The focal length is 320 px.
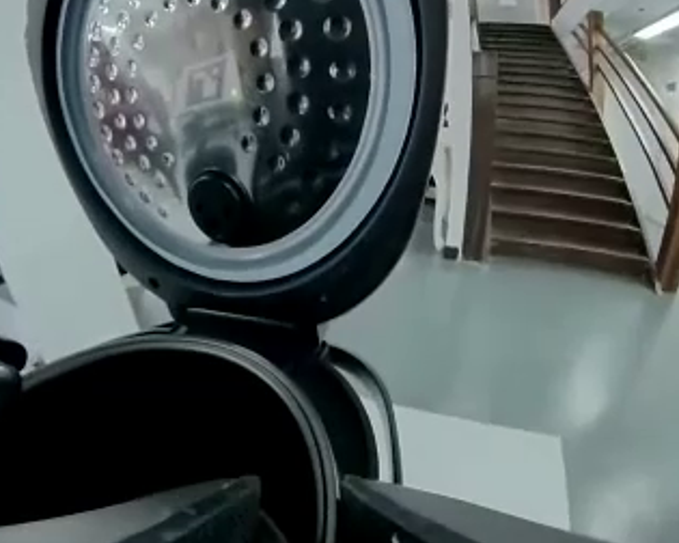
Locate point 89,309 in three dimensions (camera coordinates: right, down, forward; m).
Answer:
(-0.674, 0.084, 0.726)

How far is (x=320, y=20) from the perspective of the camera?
4.82 inches

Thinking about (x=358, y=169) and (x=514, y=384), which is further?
(x=514, y=384)

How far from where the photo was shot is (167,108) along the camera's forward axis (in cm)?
16.5

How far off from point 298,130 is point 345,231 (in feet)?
0.174

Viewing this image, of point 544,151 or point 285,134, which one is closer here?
point 285,134

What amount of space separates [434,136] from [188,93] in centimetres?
12.9

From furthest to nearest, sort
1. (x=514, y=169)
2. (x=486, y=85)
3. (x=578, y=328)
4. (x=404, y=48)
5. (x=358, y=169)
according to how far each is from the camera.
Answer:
1. (x=514, y=169)
2. (x=486, y=85)
3. (x=578, y=328)
4. (x=358, y=169)
5. (x=404, y=48)

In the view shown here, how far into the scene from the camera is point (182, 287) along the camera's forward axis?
21.2 cm

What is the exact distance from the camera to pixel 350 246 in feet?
0.510

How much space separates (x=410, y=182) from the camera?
0.428ft

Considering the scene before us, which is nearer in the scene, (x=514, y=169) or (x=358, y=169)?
(x=358, y=169)

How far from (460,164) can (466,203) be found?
0.249 metres

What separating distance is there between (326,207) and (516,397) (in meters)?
1.383

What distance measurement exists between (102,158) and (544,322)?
6.324 ft

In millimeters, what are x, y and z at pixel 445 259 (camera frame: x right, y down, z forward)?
(752, -93, 2314)

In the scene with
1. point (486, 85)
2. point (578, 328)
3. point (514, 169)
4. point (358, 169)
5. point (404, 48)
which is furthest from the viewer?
point (514, 169)

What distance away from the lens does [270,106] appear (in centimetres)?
14.9

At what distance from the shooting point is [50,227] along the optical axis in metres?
0.619

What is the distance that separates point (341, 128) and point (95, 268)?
891 mm

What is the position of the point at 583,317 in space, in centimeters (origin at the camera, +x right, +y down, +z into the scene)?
(136.5, 21.4, 161.7)

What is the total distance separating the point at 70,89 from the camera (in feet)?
0.549

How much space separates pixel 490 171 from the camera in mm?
1965
